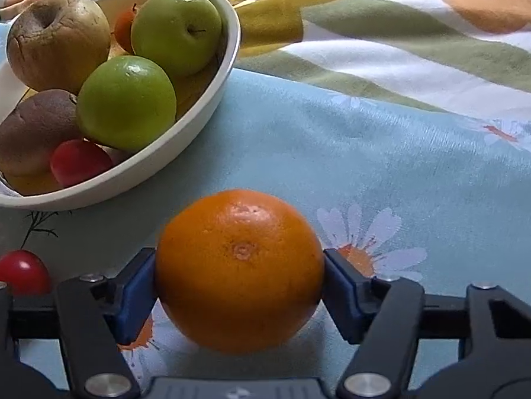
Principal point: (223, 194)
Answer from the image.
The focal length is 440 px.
Q: Determine the 3D coordinates of the brown wrinkled apple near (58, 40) in the camera frame, defined as x right, y up, z backward, and express them in m.
A: (-0.110, 0.069, -0.252)
